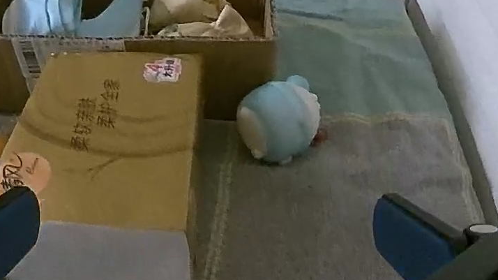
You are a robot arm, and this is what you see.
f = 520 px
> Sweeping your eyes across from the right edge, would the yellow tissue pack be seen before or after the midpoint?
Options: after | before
after
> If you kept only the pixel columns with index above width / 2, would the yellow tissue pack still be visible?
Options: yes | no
no
